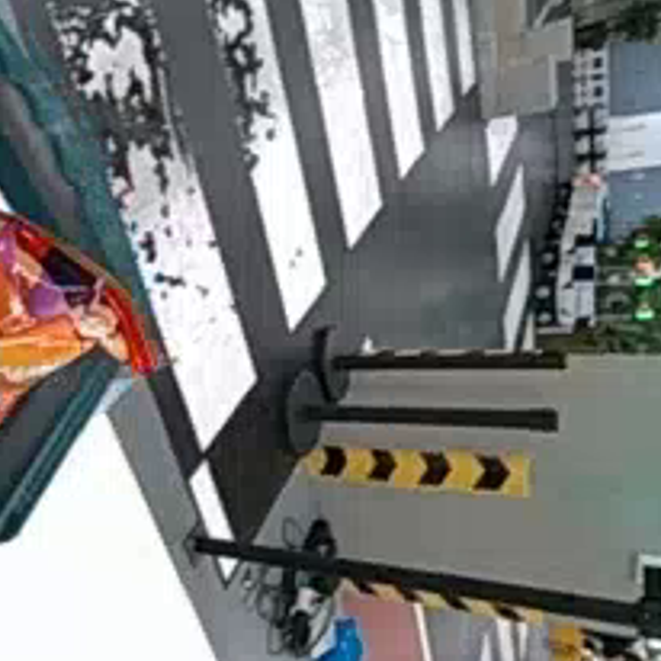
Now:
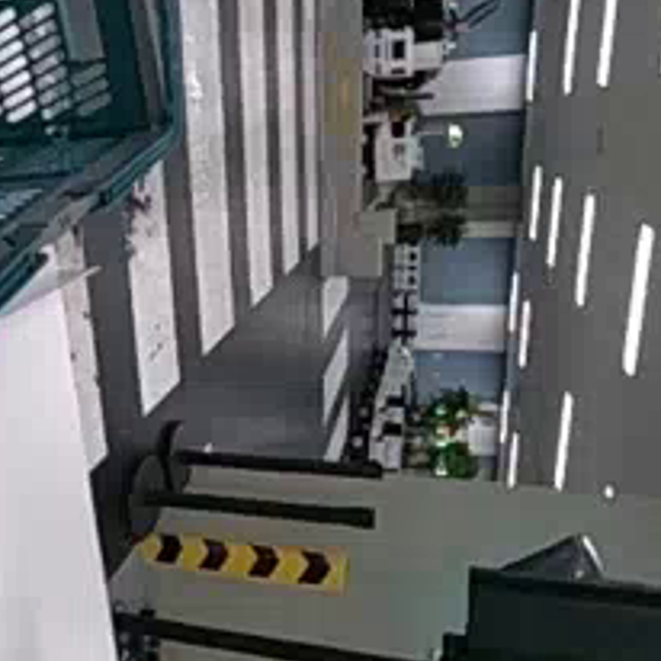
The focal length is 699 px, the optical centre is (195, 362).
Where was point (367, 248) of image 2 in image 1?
[537, 72]
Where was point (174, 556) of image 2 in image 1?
[340, 469]
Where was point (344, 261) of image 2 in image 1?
[510, 95]
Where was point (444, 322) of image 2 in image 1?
[642, 134]
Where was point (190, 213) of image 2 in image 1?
[317, 97]
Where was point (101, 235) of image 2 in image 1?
[215, 152]
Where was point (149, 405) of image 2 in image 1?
[295, 317]
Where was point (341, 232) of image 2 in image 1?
[503, 62]
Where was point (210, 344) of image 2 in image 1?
[356, 233]
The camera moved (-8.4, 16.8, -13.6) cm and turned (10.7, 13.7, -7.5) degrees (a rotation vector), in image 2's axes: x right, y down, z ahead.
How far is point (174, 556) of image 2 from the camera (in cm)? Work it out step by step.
Match in image 1: (340, 469)
Lens distortion: small
Corrected for the turn = (340, 469) rotated by (-10.7, -13.7, 7.5) degrees = (149, 613)
Shift in y = 613 - 556 = 57 px
Pixels from centre = 613 - 362 = 251 px
Depth = (focal length × move down - pixels from centre × move ahead) / shift = (699 × 16.8 - 251 × (-13.6)) / 57 = (11743.2 - (-3413.6)) / 57 = 15156.8 / 57 = 265.9 cm
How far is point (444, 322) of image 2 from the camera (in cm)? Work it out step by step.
Match in image 1: (642, 134)
Lens distortion: small
Corrected for the turn = (642, 134) rotated by (-10.7, -13.7, 7.5) degrees = (438, 330)
Shift in y = 330 - 322 = 8 px, too small to triangulate
Estimated depth ≈ 1437.3 cm
